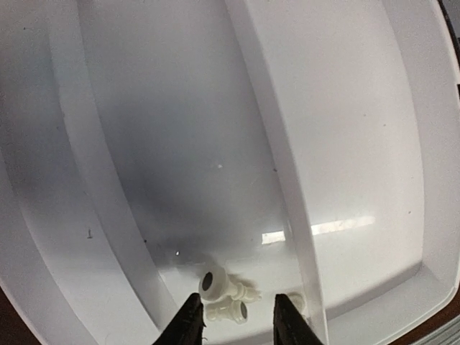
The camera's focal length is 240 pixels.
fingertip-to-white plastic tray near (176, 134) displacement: Left by 0.031 m / up by 0.060 m / forward by 0.048 m
